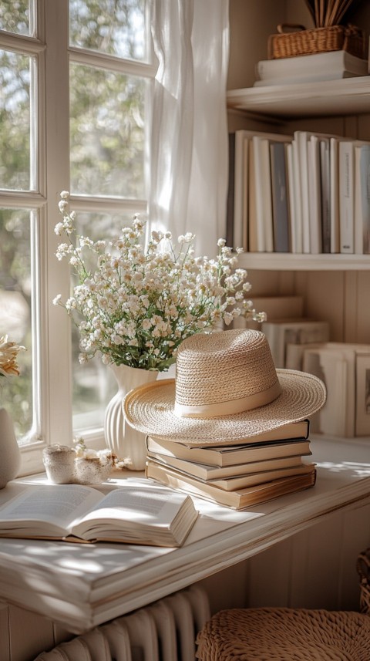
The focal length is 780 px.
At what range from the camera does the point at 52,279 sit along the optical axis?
191 centimetres

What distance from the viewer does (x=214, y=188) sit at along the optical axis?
2.12 m

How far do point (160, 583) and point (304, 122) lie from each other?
5.37 feet

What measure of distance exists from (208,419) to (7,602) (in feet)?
1.84

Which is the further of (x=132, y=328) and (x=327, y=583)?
(x=327, y=583)

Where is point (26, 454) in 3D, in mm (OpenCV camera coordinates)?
(-384, 301, 1880)

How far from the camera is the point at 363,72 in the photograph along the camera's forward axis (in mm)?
2123

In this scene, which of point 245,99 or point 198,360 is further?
point 245,99

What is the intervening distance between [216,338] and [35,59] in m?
0.80

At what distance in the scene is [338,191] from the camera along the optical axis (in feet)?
6.95

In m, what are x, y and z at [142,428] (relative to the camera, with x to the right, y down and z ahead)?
(-0.09, 0.21, 1.64)

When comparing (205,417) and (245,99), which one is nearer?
(205,417)

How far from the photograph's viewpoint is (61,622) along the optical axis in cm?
121

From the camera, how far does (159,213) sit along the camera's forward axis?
2.04 m

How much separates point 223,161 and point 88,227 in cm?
43

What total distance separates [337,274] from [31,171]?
103 centimetres

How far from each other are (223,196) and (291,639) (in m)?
1.15

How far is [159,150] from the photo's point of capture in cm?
204

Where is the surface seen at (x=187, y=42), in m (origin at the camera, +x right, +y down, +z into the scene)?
(0.01, -0.74, 2.00)

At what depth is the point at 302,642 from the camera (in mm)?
1705

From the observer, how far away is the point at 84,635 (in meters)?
1.73
